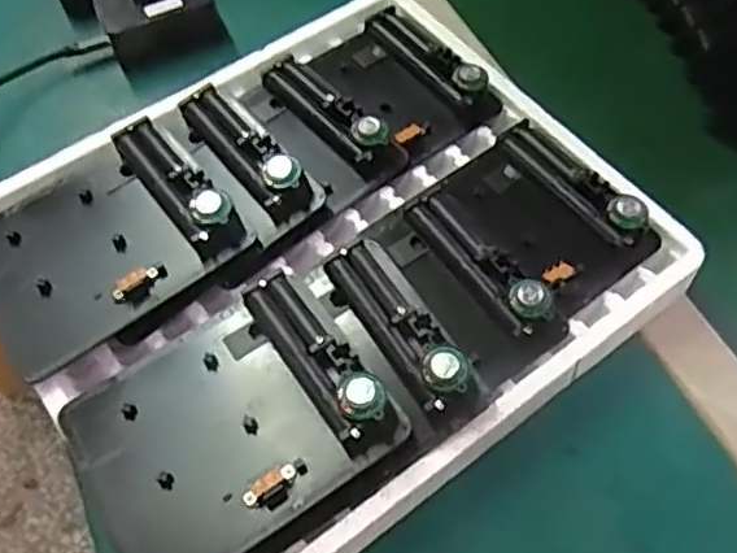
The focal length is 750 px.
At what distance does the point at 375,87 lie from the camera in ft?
1.574

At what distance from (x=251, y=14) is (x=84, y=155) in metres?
0.189

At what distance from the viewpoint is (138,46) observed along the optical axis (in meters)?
0.540

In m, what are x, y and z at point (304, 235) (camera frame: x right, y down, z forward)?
(-0.036, -0.023, 0.423)

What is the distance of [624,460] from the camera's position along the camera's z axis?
369 millimetres

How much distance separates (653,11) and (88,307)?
45.1 cm

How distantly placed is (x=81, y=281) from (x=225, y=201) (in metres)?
0.087

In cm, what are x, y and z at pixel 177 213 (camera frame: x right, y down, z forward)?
(-10.3, -3.4, 40.7)

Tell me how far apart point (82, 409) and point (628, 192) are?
1.005ft

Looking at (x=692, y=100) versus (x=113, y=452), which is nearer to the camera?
(x=113, y=452)

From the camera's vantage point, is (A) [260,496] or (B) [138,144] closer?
(A) [260,496]

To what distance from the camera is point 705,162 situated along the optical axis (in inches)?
19.35

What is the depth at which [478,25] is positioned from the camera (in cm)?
56.1

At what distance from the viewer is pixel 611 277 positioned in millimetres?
396

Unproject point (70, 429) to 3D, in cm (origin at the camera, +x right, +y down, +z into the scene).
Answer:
(-14.1, 7.2, 36.2)

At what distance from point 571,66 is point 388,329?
0.949 feet

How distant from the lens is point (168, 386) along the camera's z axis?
14.47 inches

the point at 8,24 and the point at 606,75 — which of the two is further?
the point at 8,24

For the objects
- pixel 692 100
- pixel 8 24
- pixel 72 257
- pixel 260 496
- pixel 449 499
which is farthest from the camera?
pixel 8 24

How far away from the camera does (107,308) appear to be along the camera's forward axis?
1.278ft

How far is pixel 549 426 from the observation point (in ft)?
1.252

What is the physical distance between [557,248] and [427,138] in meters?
0.109

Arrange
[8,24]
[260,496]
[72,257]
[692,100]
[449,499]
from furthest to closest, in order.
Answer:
[8,24] → [692,100] → [72,257] → [449,499] → [260,496]
